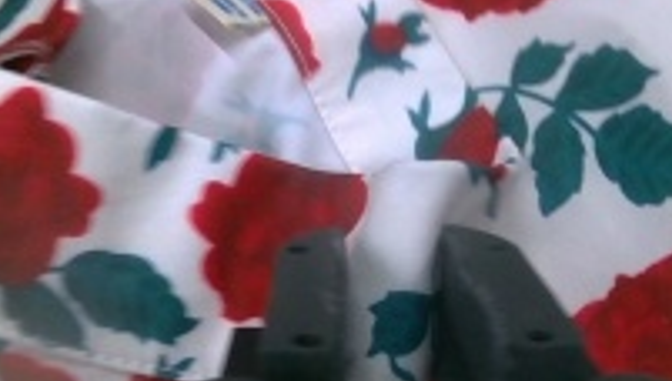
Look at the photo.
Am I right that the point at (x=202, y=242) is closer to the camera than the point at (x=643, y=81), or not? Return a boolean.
true

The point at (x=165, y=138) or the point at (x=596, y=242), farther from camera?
the point at (x=596, y=242)

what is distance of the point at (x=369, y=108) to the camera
roughly 12.9 cm

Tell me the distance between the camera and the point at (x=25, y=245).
roughly 8.8 cm

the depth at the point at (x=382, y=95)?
roughly 13.0 cm

